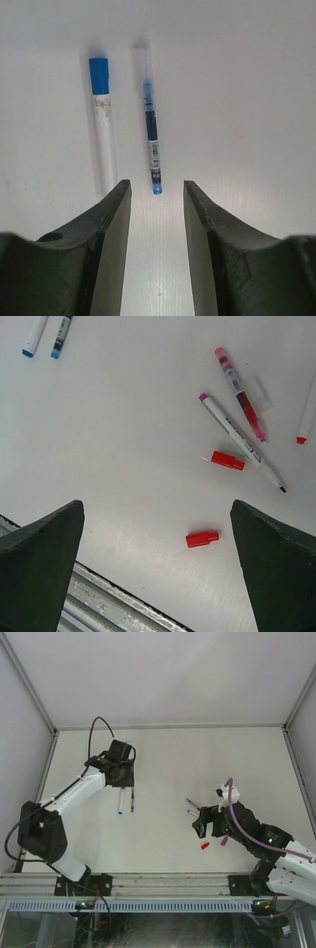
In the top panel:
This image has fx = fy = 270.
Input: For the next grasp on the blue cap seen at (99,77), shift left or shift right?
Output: left
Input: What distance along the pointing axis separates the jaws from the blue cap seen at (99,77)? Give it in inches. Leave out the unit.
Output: 4.7
